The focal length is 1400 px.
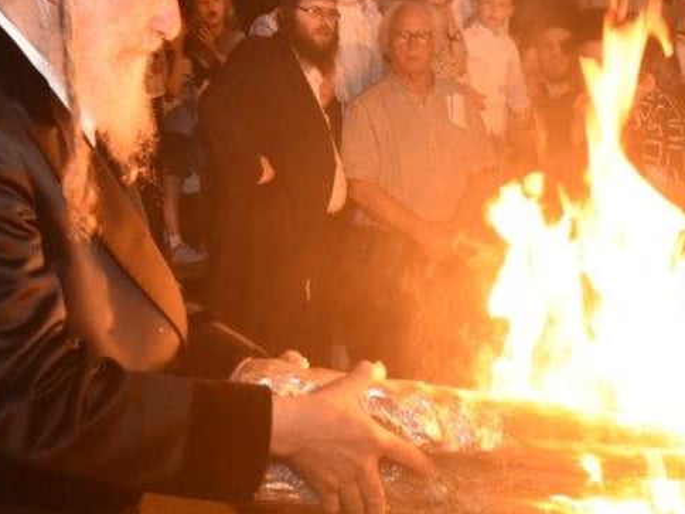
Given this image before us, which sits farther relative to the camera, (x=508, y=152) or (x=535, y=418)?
(x=508, y=152)

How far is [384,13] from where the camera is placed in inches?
366

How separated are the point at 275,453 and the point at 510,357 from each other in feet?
7.91

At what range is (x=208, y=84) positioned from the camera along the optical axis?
8272 millimetres

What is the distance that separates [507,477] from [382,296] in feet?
17.9

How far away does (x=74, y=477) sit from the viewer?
7.42 feet

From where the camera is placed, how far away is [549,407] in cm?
283

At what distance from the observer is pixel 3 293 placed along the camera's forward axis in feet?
6.71

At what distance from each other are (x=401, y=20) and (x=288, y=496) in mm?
6085

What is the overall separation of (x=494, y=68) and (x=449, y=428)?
7.48m

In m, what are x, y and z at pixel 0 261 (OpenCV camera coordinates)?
(-0.50, 0.01, 2.06)

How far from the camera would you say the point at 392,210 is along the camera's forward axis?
26.4ft

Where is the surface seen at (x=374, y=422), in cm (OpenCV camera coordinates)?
(5, 28, 241)

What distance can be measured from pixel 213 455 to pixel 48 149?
21.7 inches

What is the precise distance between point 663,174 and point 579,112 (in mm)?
1093

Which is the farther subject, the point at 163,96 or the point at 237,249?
the point at 163,96

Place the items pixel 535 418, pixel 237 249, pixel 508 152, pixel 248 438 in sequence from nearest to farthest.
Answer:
pixel 248 438
pixel 535 418
pixel 237 249
pixel 508 152

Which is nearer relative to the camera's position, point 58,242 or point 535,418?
point 58,242

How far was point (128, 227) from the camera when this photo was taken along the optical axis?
2.36 metres

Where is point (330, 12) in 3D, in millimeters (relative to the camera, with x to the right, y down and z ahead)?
(-72, -1451, 8258)

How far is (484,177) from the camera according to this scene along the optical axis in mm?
8344

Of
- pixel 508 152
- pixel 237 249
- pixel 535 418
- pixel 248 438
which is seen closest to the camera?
pixel 248 438

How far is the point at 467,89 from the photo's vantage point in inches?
333
